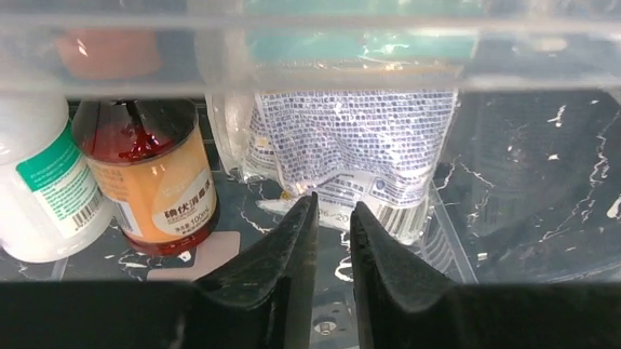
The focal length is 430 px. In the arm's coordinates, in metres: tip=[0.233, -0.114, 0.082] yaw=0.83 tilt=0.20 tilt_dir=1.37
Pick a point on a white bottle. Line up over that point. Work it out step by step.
White bottle: pixel (56, 211)
Going straight down, the gripper lands at: (325, 172)
Error right in the picture ≈ -0.105 m
Error up in the picture ≈ -0.012 m
Picture right, in the arm's axes = (cos(yaw), sin(yaw)) = (cos(0.83), sin(0.83)) = (0.675, 0.738)
Picture up, in the arm's axes = (-sin(yaw), cos(yaw)) = (-0.738, 0.675)
Move = error right × picture right + error up × picture up = -0.105 × (0.675, 0.738) + (-0.012) × (-0.738, 0.675) = (-0.062, -0.086) m
Goal = tip + move = (0.233, -0.114) + (-0.062, -0.086) = (0.171, -0.200) m
Distance to move = √((-0.062)² + (-0.086)²) = 0.106 m
Lined up before moving (within 0.02 m)? 0.106 ≥ 0.02, so no
